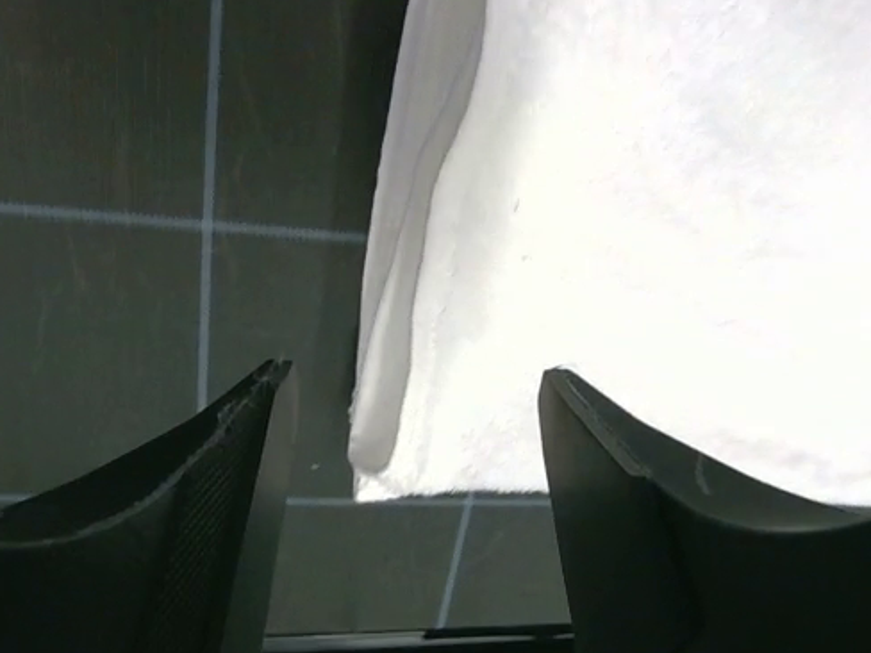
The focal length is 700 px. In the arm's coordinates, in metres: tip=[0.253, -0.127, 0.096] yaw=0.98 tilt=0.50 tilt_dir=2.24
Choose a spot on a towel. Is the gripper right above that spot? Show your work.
Towel: pixel (691, 156)
Where the gripper would land: (388, 286)
Gap right in the picture ≈ 0.089 m
Gap up in the picture ≈ 0.034 m
Picture right, in the arm's axes = (cos(yaw), sin(yaw)) = (cos(0.98), sin(0.98)) = (0.557, 0.830)
Picture up, in the arm's axes = (-sin(yaw), cos(yaw)) = (-0.830, 0.557)
Move = gap right × picture right + gap up × picture up = 0.089 × (0.557, 0.830) + 0.034 × (-0.830, 0.557) = (0.021, 0.093) m
New position = tip + move = (0.253, -0.127) + (0.021, 0.093) = (0.274, -0.034) m
Distance to move = √(0.021² + 0.093²) = 0.095 m
Lined up (within 0.02 m)? 0.095 ≥ 0.02, so no
